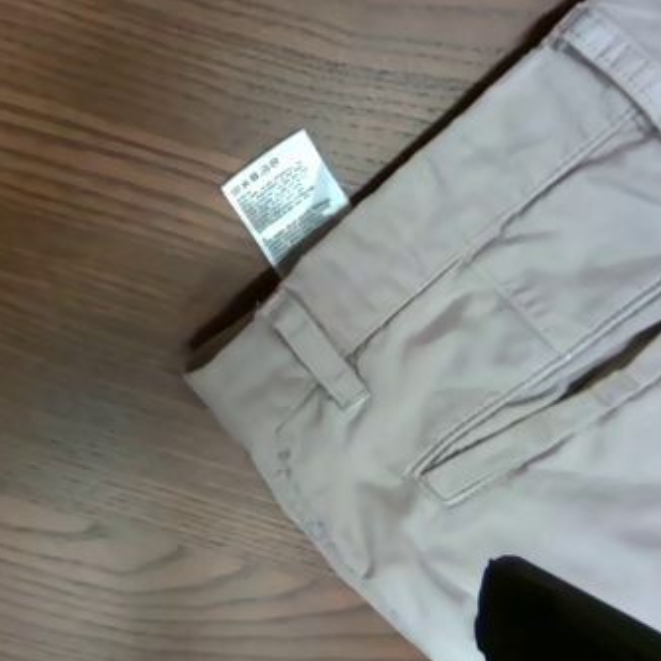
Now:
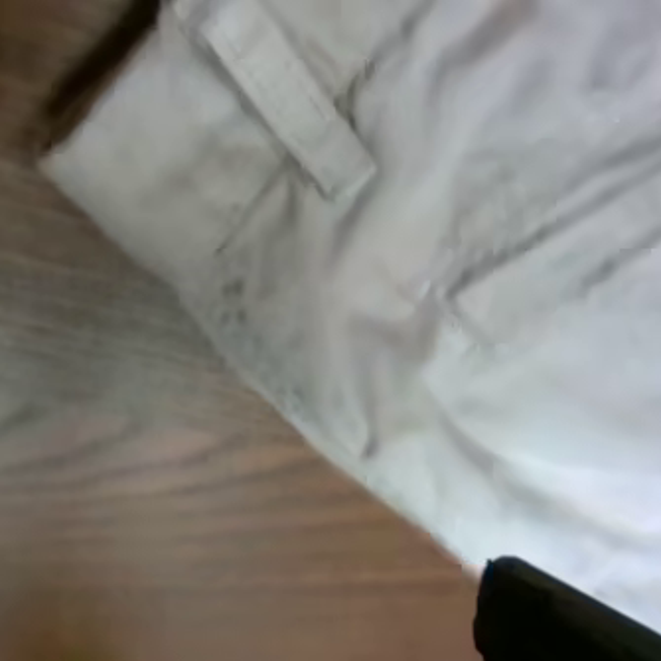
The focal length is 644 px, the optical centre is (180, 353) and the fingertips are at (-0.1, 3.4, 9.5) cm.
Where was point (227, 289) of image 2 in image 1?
[281, 454]
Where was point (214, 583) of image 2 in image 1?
out of view
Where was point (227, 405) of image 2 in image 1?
[306, 556]
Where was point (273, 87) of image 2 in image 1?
[310, 349]
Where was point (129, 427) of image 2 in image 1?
[242, 568]
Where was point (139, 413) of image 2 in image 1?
[249, 559]
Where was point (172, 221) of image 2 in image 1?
[251, 413]
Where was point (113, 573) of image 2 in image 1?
out of view
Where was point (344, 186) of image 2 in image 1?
[351, 402]
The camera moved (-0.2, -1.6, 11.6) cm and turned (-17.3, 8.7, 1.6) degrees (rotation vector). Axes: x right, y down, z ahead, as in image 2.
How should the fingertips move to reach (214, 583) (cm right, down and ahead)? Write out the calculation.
Same point in image 1: out of view, so can't triangulate
Depth ~ 22.7 cm
Right of the camera = (x - centre x) * depth / focal length = (214 - 180) * 22.7 / 644 = 1.2 cm
Down from the camera = (y - centre y) * depth / focal length = (583 - 353) * 22.7 / 644 = 8.1 cm
Offset = (right, down, depth) - fingertips = (1.2, 8.1, 22.7) - (-0.1, 3.4, 9.5) = (1.3, 4.7, 13.2) cm
Between the fingers? no
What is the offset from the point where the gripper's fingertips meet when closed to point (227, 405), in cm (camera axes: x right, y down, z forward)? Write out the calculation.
Same point in image 1: (306, 556)
Lens distortion: small
Without the rotation = (306, 556) rotated by (17.3, -8.7, -1.6) degrees = (205, 351)
Parallax in y = 351 - 405 = -54 px
Pixels from centre = 351 - 353 = -2 px
Depth = (focal length * move down - pixels from centre * move ahead) / parallax = (644 * (-1.6) - (-2) * 11.6) / (-54) = (-1030.4 - (-23.2)) / (-54) = -1007.2 / (-54) = 18.7 cm
Right of the camera = (x - centre x) * depth / focal length = (227 - 180) * 18.7 / 644 = 1.4 cm
Down from the camera = (y - centre y) * depth / focal length = (405 - 353) * 18.7 / 644 = 1.5 cm
Offset = (right, down, depth) - fingertips = (1.4, 1.5, 18.7) - (-0.1, 3.4, 9.5) = (1.5, -1.9, 9.2) cm
Between the fingers? no
